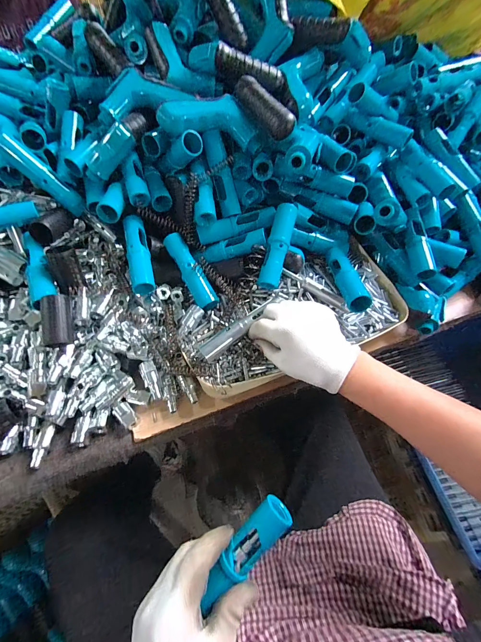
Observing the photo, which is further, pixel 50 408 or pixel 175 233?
pixel 175 233

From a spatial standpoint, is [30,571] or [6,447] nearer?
[6,447]

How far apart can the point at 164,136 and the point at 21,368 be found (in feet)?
1.239

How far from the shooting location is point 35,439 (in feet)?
1.193

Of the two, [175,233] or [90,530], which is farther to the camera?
[90,530]

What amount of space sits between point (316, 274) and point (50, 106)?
51.9cm

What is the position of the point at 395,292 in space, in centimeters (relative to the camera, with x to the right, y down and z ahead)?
(24.3, -4.4, 45.1)

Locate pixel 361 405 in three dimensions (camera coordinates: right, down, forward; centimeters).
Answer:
(13.8, 9.6, 32.7)

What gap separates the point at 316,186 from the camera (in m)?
0.442

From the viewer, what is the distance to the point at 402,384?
31.4 cm

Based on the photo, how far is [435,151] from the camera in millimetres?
529

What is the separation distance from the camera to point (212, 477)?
889 millimetres

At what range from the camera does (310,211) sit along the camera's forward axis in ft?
1.467

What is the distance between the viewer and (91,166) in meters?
0.409

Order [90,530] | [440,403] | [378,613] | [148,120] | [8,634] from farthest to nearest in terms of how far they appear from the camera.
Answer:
1. [8,634]
2. [90,530]
3. [148,120]
4. [378,613]
5. [440,403]

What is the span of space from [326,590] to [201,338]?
1.165 feet

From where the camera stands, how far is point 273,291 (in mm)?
411

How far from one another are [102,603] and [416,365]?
0.770 meters

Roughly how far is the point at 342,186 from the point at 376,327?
21.8 centimetres

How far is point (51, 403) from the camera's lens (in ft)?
1.193

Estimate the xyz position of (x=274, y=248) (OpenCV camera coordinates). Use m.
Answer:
(0.047, -0.101, 0.401)

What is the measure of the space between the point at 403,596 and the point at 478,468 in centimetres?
22.5

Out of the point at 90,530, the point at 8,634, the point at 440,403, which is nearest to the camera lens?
the point at 440,403
